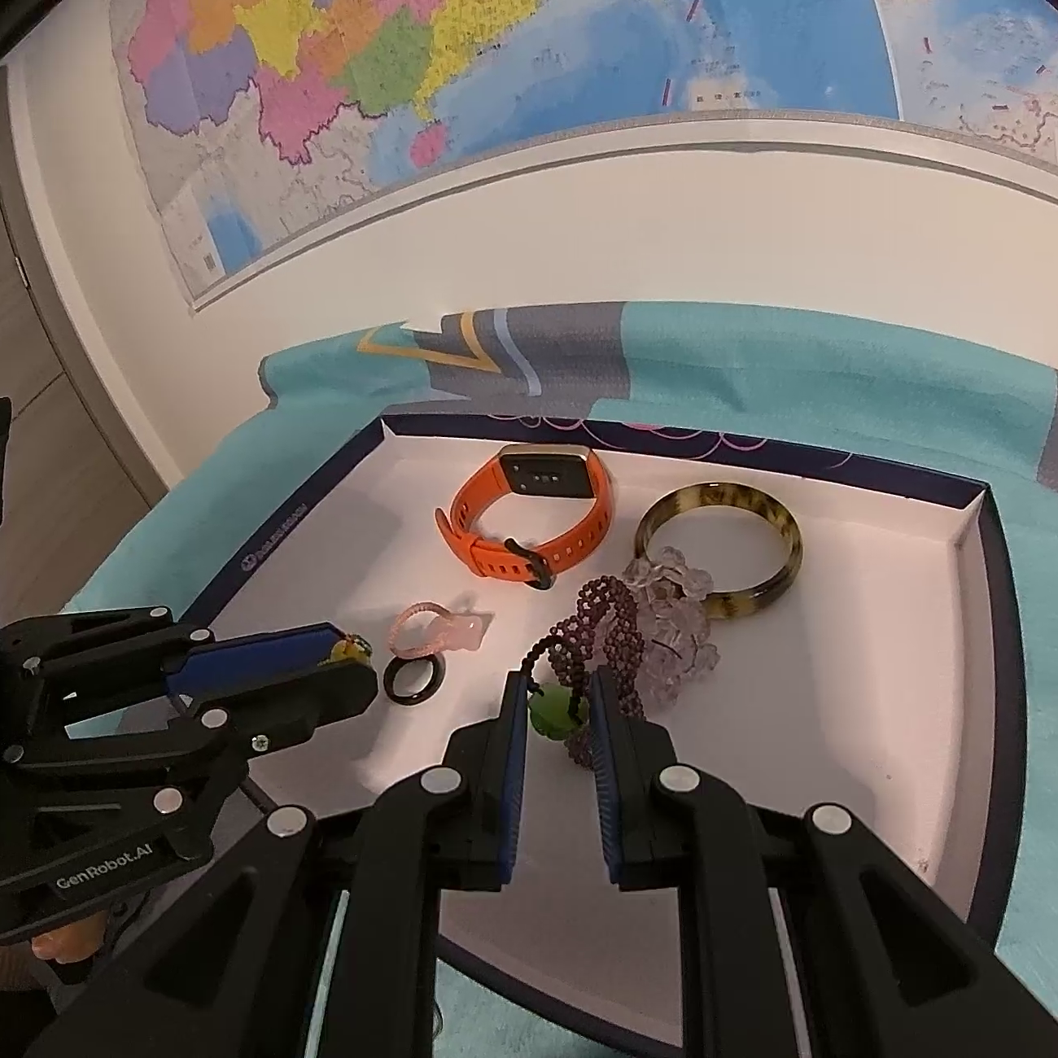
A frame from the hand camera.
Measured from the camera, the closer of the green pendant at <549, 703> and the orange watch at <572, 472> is the green pendant.
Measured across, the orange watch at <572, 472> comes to 6.7 cm.
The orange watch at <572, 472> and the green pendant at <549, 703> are 10.5 cm apart.
